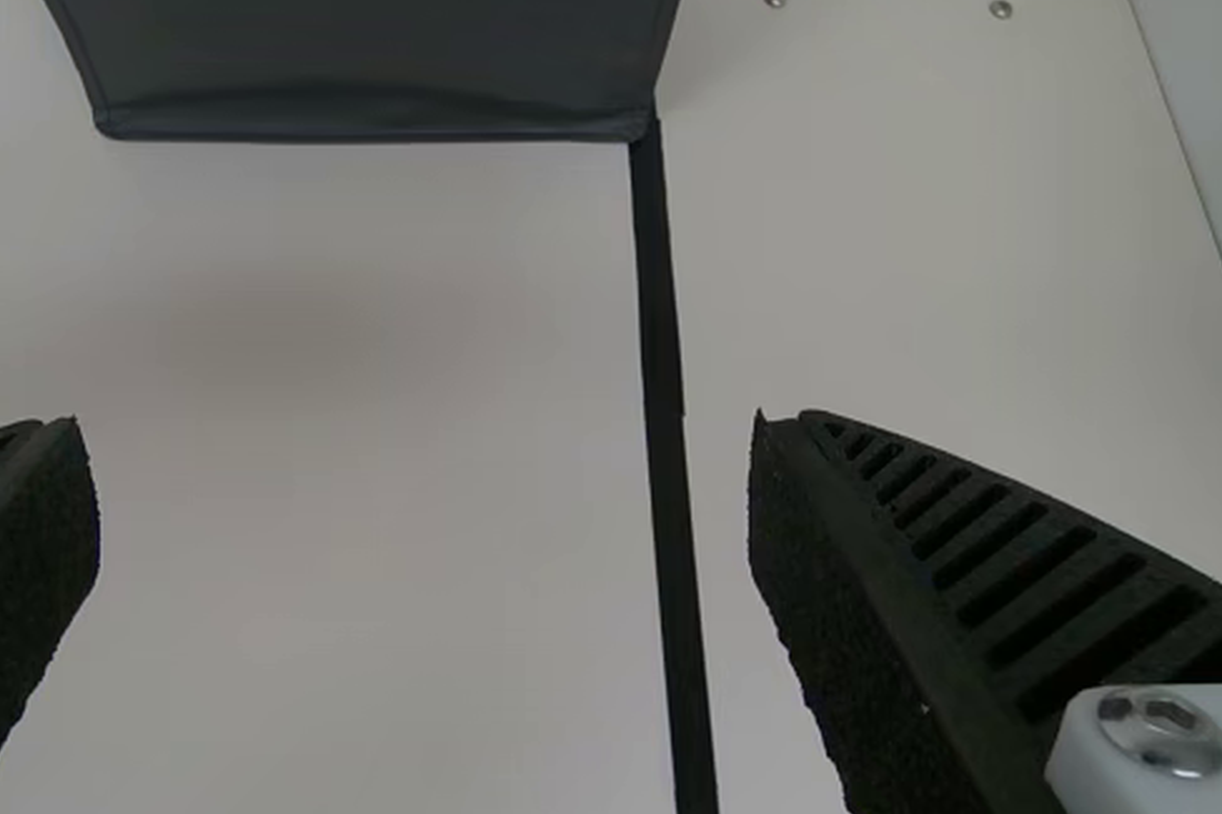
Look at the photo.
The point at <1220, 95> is 1.2 in above the table.
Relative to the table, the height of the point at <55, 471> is 12.8 in.
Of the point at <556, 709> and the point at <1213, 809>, the point at <1213, 809> is higher.
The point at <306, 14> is 3.6 in above the table.
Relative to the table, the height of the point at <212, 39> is 2.8 in.
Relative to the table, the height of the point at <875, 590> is 13.6 in.
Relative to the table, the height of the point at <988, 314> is 0.0 in.
